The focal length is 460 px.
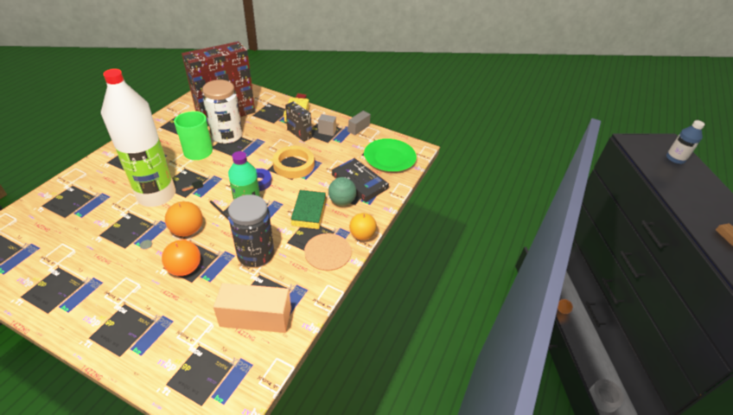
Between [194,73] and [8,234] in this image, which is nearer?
[8,234]

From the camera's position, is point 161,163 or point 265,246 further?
point 161,163

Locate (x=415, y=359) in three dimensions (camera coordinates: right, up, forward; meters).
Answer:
(0.195, -0.605, 1.825)

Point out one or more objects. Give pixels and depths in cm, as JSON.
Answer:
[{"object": "box", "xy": [220, 68], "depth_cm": 119.8}, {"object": "block", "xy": [327, 124], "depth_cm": 126.4}, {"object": "ball", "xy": [341, 191], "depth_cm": 104.3}]

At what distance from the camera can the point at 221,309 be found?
2.630 feet

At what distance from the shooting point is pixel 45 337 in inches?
31.87

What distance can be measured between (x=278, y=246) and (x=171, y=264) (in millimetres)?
216

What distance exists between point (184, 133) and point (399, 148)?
55.2 cm

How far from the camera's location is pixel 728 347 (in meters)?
1.204

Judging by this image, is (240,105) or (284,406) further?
(284,406)

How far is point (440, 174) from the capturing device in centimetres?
265.3

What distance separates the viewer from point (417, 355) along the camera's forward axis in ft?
6.024

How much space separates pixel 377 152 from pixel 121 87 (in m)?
0.621

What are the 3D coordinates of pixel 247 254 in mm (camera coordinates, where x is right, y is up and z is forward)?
(-237, -94, 911)

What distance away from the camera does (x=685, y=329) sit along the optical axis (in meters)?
1.342

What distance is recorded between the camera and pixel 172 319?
0.850 m

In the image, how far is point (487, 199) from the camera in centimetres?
252.3

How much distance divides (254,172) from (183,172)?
25.4 cm
